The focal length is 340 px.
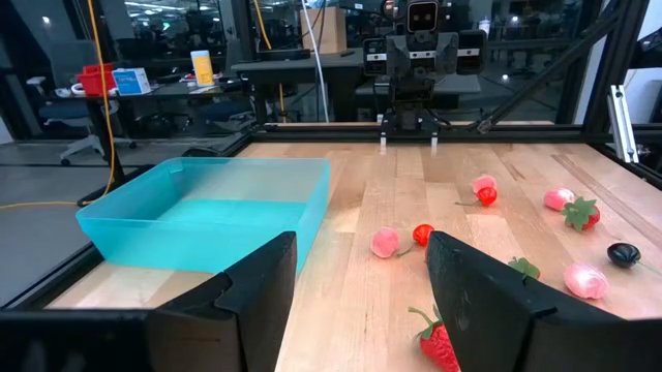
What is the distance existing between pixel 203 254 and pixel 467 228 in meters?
0.309

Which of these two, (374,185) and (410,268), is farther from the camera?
(374,185)

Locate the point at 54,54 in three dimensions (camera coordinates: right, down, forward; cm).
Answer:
(-270.8, -131.0, 320.8)

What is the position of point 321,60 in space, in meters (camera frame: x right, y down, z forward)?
(-0.042, -0.418, 1.083)

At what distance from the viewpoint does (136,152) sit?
3.404 metres

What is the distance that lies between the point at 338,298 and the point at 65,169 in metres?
3.862

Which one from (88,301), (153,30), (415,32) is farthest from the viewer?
(153,30)

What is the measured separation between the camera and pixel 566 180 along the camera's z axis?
0.520 metres

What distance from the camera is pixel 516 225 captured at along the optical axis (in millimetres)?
413

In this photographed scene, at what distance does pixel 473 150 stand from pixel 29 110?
4.885m

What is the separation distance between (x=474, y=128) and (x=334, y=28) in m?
0.727

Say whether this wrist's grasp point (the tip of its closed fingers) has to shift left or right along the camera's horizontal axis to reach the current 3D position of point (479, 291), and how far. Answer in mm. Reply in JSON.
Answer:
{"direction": "right", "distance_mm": 22}

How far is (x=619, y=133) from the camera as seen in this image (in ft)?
1.936

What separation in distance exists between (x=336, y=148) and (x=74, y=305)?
0.517 meters

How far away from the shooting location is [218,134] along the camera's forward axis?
3461 mm

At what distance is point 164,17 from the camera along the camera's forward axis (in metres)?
3.311

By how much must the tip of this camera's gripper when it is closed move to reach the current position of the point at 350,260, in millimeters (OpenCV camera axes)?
(7, 59, 258)

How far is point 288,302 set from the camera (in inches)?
3.64

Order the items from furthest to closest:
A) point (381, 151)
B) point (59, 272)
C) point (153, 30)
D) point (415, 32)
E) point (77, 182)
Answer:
point (153, 30), point (77, 182), point (381, 151), point (415, 32), point (59, 272)

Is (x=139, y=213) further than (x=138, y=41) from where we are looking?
No

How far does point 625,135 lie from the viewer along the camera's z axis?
1.907 feet

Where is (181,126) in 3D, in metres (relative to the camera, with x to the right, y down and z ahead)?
(-1.625, -0.670, 3.553)

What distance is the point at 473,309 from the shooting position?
0.077 meters

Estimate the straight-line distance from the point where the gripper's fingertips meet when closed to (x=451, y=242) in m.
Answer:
0.028

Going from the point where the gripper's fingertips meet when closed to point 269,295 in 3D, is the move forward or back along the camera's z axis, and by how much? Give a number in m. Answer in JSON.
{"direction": "back", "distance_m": 0.034}

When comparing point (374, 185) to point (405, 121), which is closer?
point (374, 185)

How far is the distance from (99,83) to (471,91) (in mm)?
2258
